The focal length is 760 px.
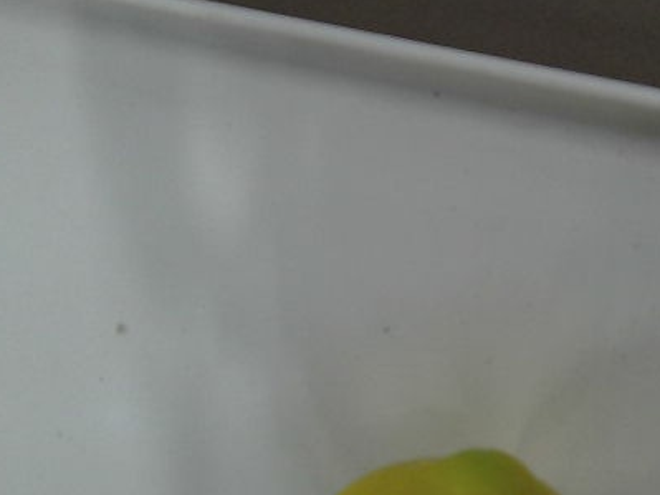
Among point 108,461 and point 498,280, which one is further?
point 108,461

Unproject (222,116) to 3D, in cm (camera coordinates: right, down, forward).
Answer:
(-2.3, -2.8, 17.0)

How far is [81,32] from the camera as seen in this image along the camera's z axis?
0.574 feet

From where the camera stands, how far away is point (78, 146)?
185 mm

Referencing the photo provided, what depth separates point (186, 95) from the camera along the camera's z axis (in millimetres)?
171

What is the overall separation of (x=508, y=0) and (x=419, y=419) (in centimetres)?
9.3

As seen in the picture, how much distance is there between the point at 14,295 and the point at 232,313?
0.062 meters

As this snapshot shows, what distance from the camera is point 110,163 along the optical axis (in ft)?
0.601

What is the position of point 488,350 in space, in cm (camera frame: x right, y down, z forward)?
(3.5, 2.3, 16.5)

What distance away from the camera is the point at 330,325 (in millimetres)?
177

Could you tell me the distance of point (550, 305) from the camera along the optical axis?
6.20 inches

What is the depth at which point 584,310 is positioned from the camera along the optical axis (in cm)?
15.5

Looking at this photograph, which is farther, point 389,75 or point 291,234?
point 291,234

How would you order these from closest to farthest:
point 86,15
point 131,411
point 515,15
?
1. point 515,15
2. point 86,15
3. point 131,411

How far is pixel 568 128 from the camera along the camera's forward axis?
0.146 meters

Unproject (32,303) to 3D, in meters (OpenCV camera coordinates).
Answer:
(-0.077, 0.015, 0.204)

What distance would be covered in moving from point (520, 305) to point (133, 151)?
0.094 m

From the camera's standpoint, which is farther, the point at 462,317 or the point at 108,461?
the point at 108,461

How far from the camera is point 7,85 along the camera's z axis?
18.6 cm

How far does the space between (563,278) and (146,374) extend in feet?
0.355

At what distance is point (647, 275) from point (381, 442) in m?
0.074

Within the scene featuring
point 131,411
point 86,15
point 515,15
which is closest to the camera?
point 515,15

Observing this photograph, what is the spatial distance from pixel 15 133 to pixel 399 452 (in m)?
0.119
